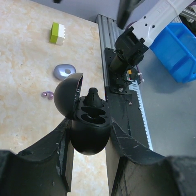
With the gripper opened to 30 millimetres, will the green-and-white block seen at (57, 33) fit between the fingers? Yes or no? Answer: no
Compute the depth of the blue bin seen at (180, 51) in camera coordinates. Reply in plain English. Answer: Judging by eye, the blue bin seen at (180, 51) is 660 millimetres from the camera.
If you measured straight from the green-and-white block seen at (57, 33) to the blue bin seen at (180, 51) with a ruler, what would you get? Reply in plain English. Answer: The distance separating the green-and-white block seen at (57, 33) and the blue bin seen at (180, 51) is roughly 456 millimetres.
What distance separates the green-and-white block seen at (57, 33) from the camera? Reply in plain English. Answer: The green-and-white block seen at (57, 33) has a depth from the camera of 552 millimetres.
